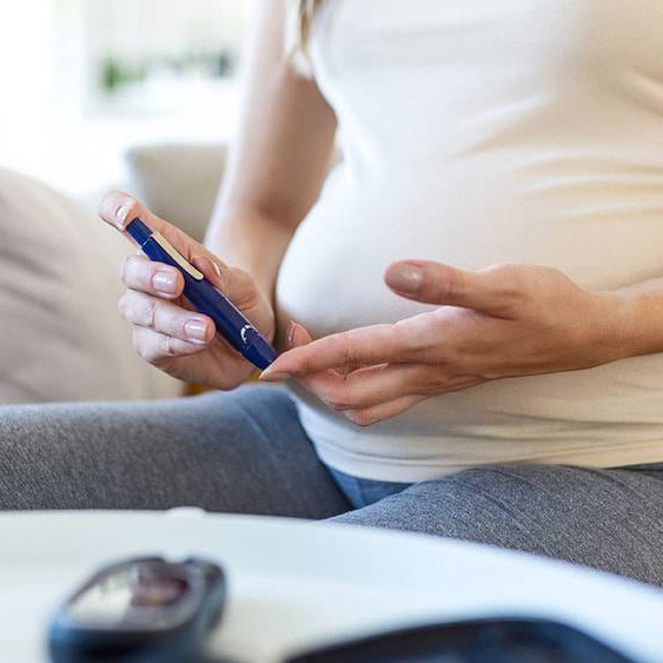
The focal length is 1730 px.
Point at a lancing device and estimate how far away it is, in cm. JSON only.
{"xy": [206, 297], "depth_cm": 98.8}
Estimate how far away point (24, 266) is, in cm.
133.2
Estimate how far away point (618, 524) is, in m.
0.945
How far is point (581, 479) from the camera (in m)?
0.968
